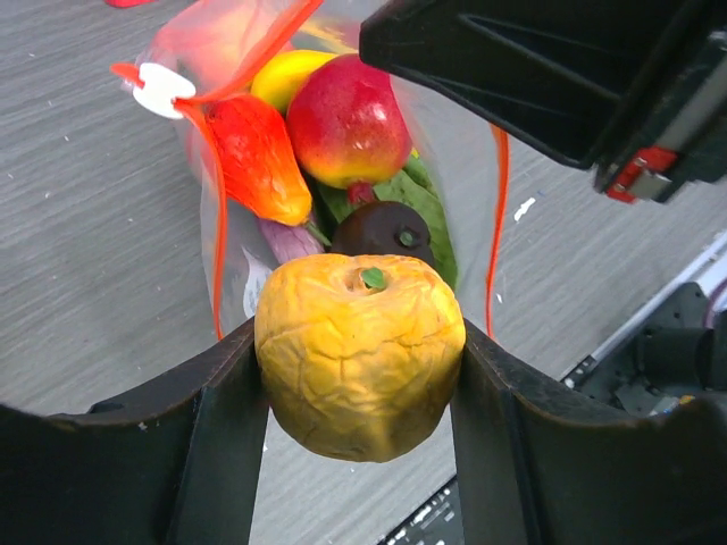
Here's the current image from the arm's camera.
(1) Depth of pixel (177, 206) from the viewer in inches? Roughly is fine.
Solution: 13 in
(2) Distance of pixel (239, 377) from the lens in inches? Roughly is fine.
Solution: 4 in
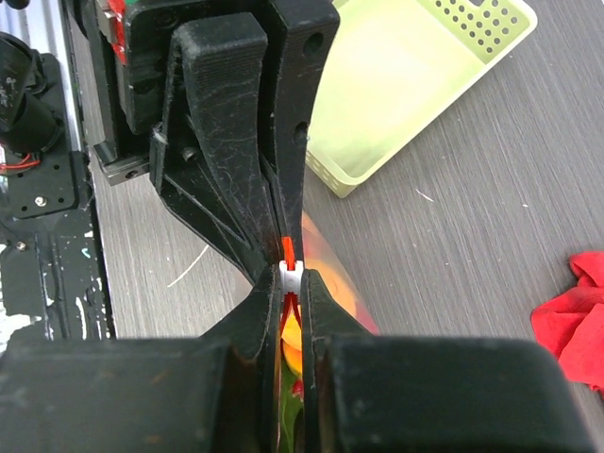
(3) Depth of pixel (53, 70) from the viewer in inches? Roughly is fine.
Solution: 18 in
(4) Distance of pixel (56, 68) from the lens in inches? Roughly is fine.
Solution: 18 in
